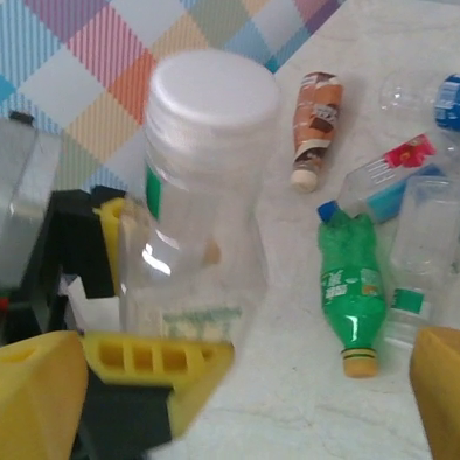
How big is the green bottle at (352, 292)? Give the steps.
Real span ≈ 16.0 cm
Endpoints: (344, 212), (361, 376)
Span in pixels = √((361 - 344)² + (376 - 212)²) = 165 px
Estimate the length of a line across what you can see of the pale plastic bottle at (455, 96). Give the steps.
Real span ≈ 6.0 cm
Endpoints: (452, 130), (458, 75)
Span in pixels = √((458 - 452)² + (130 - 75)²) = 55 px
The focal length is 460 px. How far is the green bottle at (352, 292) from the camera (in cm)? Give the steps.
Distance from the camera = focal length · real span / span in pixels = 460 · 16.0 / 165 = 44.6 cm
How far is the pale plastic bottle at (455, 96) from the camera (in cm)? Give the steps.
Distance from the camera = focal length · real span / span in pixels = 460 · 6.0 / 55 = 50.2 cm
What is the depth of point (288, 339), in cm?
49.3
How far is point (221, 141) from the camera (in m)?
0.12
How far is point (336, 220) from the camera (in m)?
0.48
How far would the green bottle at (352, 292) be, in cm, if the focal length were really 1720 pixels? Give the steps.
Distance from the camera = focal length · real span / span in pixels = 1720 · 16.0 / 165 = 166.8 cm
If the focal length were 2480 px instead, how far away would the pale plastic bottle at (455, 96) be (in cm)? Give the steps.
Distance from the camera = focal length · real span / span in pixels = 2480 · 6.0 / 55 = 270.5 cm
